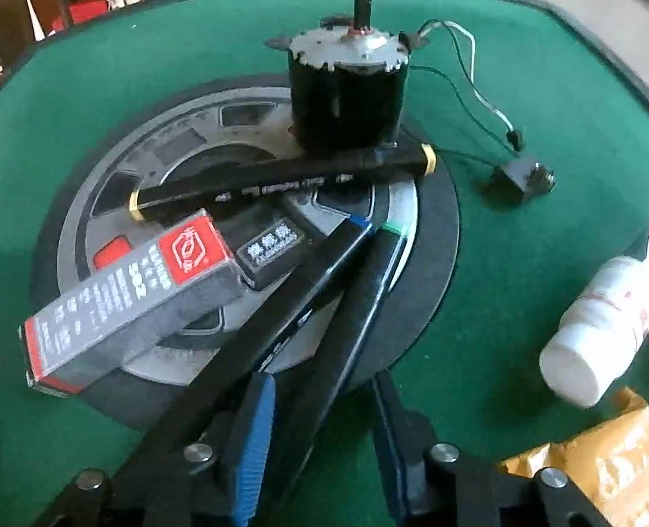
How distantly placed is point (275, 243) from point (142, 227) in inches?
2.73

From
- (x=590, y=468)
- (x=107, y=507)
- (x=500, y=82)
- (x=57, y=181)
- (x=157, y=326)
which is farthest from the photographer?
(x=500, y=82)

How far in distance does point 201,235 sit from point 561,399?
0.152 m

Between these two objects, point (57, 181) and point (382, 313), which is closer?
point (382, 313)

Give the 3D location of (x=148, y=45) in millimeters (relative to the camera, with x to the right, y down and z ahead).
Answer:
(-176, -227, 295)

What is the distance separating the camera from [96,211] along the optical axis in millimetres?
174

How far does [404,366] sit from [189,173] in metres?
0.142

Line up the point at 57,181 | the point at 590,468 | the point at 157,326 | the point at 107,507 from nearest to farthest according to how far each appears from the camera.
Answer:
the point at 107,507 < the point at 590,468 < the point at 157,326 < the point at 57,181

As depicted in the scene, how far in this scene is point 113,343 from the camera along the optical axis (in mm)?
113

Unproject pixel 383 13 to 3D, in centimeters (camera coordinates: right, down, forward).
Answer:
(6.0, -25.3, 30.4)

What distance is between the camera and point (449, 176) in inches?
6.99

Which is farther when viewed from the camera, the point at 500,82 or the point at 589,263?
the point at 500,82

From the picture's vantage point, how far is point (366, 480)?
0.108m

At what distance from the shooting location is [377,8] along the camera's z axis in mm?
311

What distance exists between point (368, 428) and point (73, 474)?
12.1 cm

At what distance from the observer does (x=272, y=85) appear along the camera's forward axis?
0.226m

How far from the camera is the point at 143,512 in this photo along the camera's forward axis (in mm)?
57

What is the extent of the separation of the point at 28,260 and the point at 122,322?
11.5 cm

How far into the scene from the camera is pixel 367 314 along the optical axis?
0.417 feet

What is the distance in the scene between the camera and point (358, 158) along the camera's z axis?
16.4 cm

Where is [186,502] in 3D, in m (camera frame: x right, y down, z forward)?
(-0.027, 0.047, 0.058)

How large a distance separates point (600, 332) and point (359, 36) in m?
0.159

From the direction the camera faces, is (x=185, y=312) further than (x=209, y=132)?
No
